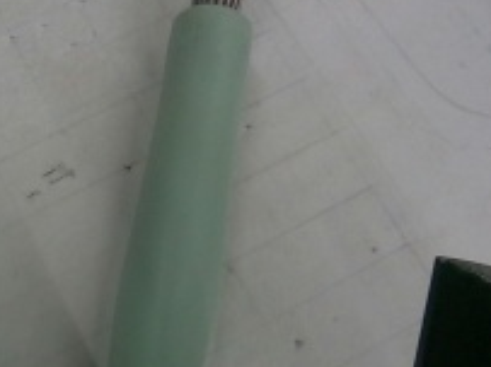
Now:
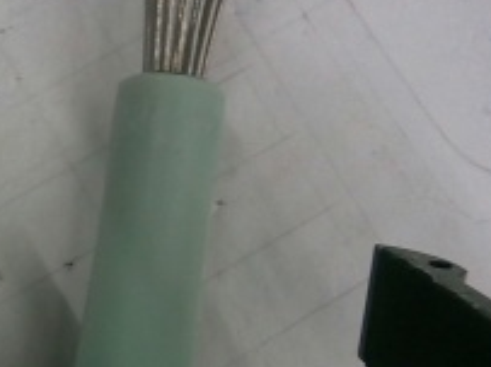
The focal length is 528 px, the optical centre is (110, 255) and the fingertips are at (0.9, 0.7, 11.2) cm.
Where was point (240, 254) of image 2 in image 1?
[264, 165]
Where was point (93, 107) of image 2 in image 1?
[150, 53]
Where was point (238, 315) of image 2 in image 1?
[262, 211]
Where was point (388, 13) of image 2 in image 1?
out of view
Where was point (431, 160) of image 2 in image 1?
[418, 100]
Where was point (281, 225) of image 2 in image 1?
[297, 144]
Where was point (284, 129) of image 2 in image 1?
[298, 74]
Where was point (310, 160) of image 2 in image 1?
[320, 97]
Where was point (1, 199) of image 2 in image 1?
[77, 116]
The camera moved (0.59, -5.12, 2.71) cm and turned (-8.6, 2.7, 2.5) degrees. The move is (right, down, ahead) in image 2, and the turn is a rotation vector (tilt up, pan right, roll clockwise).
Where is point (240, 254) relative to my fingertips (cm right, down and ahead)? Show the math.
Match in image 1: (264, 165)
Lens distortion: small
Corrected for the turn = (264, 165) rotated by (8.6, -2.7, -2.5) degrees = (237, 76)
Parallax in y = 76 - 254 = -178 px
Pixels from centre = 76 - 255 = -179 px
Depth = (focal length · move down - pixels from centre · move ahead) / parallax = (528 · (-5.12) - (-179) · 2.71) / (-178) = (-2703.36 - (-485.09)) / (-178) = -2218.27 / (-178) = 12.5 cm
Right of the camera = (x - centre x) · depth / focal length = (240 - 110) · 12.5 / 528 = 3.1 cm
Down from the camera = (y - centre y) · depth / focal length = (254 - 255) · 12.5 / 528 = 0.0 cm
From the fingertips = (right, down, depth) - fingertips = (3.1, 0.0, 12.5) - (0.9, 0.7, 11.2) = (2.2, -0.7, 1.3) cm
Between the fingers? maybe
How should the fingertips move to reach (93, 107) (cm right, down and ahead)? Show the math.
Match in image 1: (150, 53)
Lens distortion: small
Corrected for the turn = (150, 53) rotated by (8.6, -2.7, -2.5) degrees = (116, -45)
Parallax in y = -45 - 107 = -152 px
Pixels from centre = -45 - 255 = -300 px
Depth = (focal length · move down - pixels from centre · move ahead) / parallax = (528 · (-5.12) - (-300) · 2.71) / (-152) = (-2703.36 - (-813)) / (-152) = -1890.36 / (-152) = 12.4 cm
Right of the camera = (x - centre x) · depth / focal length = (93 - 110) · 12.4 / 528 = -0.4 cm
Down from the camera = (y - centre y) · depth / focal length = (107 - 255) · 12.4 / 528 = -3.5 cm
From the fingertips = (right, down, depth) - fingertips = (-0.4, -3.5, 12.4) - (0.9, 0.7, 11.2) = (-1.3, -4.2, 1.2) cm
Between the fingers? no
